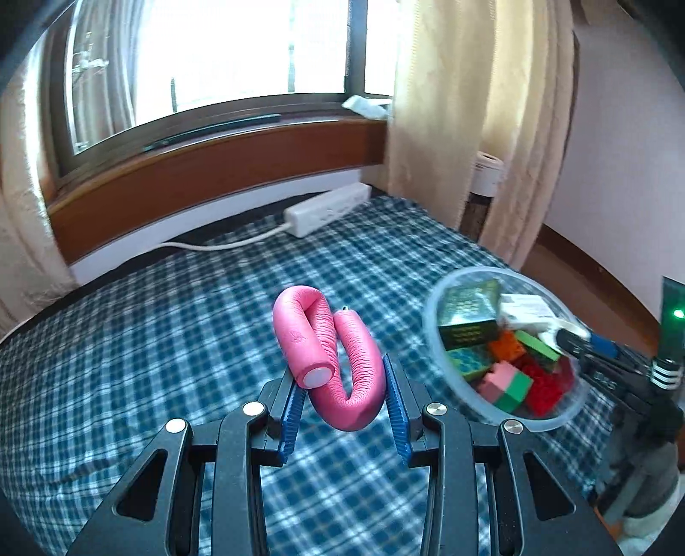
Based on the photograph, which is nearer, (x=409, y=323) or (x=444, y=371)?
(x=444, y=371)

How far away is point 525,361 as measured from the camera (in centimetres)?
21.7

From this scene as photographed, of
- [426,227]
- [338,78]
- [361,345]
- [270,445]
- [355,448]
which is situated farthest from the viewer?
[338,78]

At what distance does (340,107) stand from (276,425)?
0.62 metres

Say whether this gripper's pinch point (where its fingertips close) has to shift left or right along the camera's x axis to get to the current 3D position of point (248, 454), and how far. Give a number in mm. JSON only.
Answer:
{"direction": "left", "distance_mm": 26}

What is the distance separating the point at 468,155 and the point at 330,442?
1.886ft

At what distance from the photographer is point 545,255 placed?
5.874 feet

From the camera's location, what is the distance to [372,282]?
1.099 ft

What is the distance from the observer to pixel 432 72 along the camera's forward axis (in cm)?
38.6

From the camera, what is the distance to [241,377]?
0.23 meters

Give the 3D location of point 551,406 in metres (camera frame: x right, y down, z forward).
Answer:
(0.201, 0.112, 0.177)

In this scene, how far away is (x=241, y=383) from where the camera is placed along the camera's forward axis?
225 mm

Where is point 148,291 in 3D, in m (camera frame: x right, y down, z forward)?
(-0.287, 0.002, 0.310)

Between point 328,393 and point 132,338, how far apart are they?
0.30 metres

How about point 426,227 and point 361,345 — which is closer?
point 361,345

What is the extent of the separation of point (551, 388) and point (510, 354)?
0.201ft

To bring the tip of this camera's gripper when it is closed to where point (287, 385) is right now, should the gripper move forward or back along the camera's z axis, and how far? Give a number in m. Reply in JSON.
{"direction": "back", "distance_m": 0.038}

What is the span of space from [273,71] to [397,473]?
728mm

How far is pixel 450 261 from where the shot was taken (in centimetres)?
37.4

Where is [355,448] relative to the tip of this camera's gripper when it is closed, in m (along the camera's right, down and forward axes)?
(0.010, 0.094, 0.055)

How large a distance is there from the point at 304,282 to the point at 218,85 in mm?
490

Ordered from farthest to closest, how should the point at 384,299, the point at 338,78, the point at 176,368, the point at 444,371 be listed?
the point at 338,78 → the point at 384,299 → the point at 176,368 → the point at 444,371

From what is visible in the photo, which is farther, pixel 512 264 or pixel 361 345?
pixel 512 264

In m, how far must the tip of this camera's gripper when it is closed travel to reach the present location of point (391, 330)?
0.15

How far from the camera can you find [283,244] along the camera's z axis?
1.302 ft

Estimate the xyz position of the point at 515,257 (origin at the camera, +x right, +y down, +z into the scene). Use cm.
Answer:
(95.3, -17.9, 123.3)

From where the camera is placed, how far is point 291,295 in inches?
4.77
